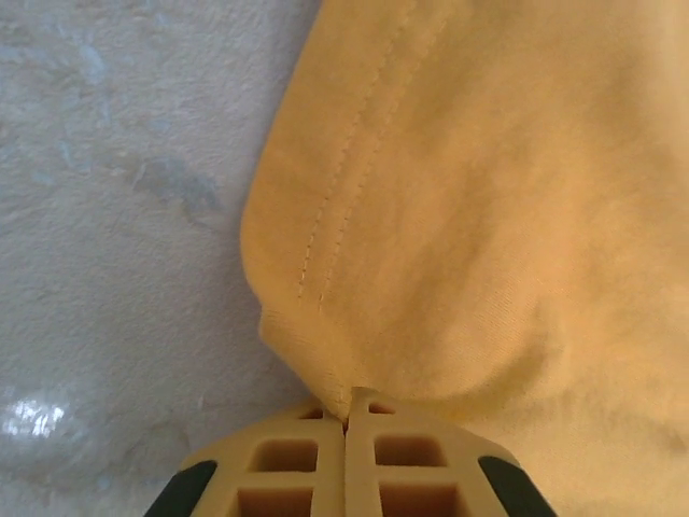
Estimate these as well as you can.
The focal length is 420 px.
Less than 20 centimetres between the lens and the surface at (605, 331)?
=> yes
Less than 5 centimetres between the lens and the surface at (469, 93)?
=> no
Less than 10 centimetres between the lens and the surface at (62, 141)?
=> yes
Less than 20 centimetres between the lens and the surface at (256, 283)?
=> yes
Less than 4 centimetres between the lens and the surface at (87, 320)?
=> no
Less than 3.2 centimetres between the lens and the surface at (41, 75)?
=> no
